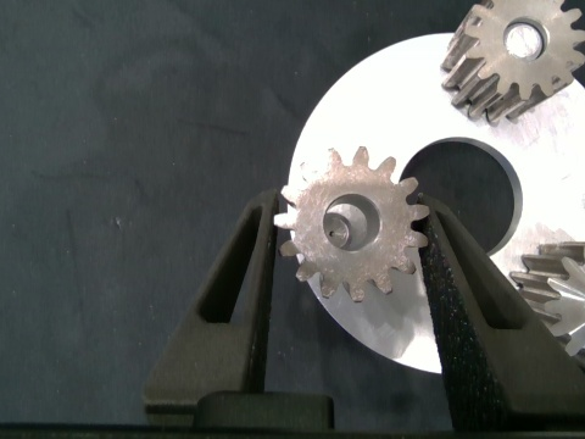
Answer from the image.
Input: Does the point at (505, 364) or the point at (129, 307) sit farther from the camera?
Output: The point at (129, 307) is the farther one.
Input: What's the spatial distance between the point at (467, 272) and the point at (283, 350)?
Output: It comes to 10 cm.
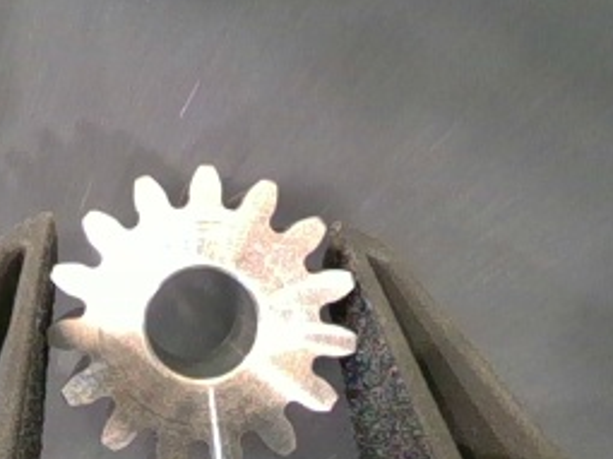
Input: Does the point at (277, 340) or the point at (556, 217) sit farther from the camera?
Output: The point at (556, 217) is the farther one.
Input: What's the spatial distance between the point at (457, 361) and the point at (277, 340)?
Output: It comes to 2 cm.
